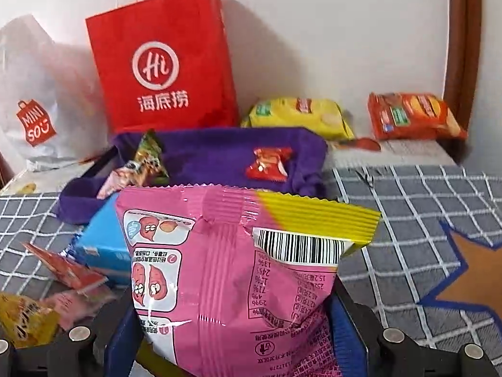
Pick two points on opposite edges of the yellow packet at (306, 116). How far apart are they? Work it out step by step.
Physical span ≈ 16.5 cm
Edges: (252, 108), (346, 122)
Span in pixels = √((346 − 252)² + (122 − 108)²) = 95 px
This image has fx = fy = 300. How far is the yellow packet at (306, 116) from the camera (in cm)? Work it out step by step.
Depth = focal length × physical span ÷ span in pixels = 300 × 16.5 ÷ 95 = 52.1 cm
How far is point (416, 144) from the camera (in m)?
0.45
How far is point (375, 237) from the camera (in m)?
0.28
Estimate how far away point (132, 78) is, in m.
0.46
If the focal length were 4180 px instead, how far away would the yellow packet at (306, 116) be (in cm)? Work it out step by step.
Depth = focal length × physical span ÷ span in pixels = 4180 × 16.5 ÷ 95 = 726.0 cm
